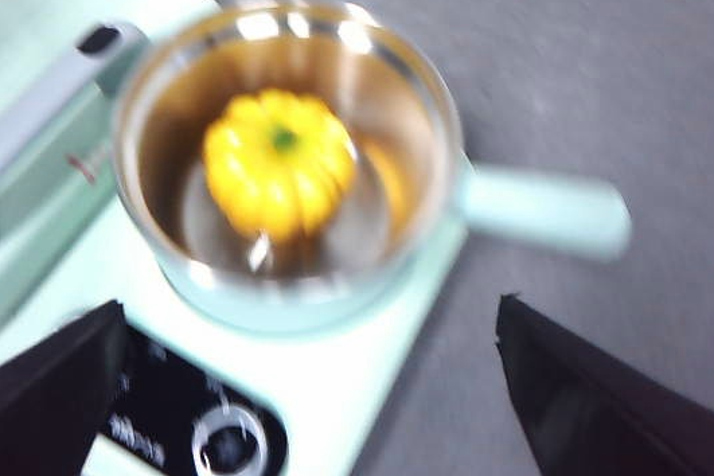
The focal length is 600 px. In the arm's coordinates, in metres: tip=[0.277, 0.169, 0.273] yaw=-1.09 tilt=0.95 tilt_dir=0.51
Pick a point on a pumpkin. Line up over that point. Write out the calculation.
Pumpkin: pixel (279, 159)
Spot straight below the gripper: (321, 460)
Error right in the image ≈ -0.021 m
Error up in the image ≈ 0.127 m
Image right, in the arm's axes = (cos(yaw), sin(yaw)) = (cos(-1.09), sin(-1.09)) = (0.462, -0.887)
Image up, in the arm's axes = (-sin(yaw), cos(yaw)) = (0.887, 0.462)
Move = error right × image right + error up × image up = -0.021 × (0.462, -0.887) + 0.127 × (0.887, 0.462) = (0.103, 0.077) m
Goal = tip + move = (0.277, 0.169) + (0.103, 0.077) = (0.380, 0.246) m
Length of the move = √(0.103² + 0.077²) = 0.129 m
Lined up to begin with (within 0.02 m)? 0.129 ≥ 0.02, so no
